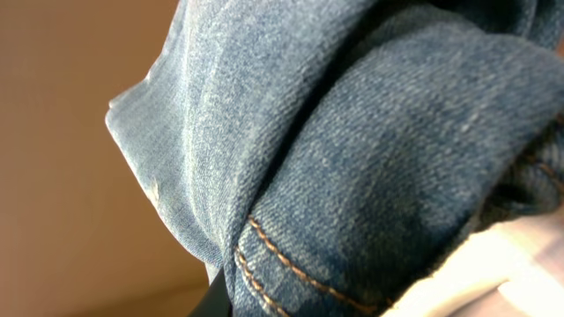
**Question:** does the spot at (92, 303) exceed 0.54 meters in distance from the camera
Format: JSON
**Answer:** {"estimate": true}

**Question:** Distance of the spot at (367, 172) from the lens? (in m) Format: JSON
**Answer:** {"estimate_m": 0.061}

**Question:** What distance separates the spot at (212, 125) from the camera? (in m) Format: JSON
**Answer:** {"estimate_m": 0.084}

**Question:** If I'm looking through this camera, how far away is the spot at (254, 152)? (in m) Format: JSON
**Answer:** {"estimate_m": 0.070}

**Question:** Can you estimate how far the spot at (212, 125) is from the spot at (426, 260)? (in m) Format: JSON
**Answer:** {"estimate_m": 0.064}

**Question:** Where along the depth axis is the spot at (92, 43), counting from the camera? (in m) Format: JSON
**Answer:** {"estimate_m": 0.361}

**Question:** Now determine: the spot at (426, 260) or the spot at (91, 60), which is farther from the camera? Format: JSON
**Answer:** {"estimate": "spot at (91, 60)"}

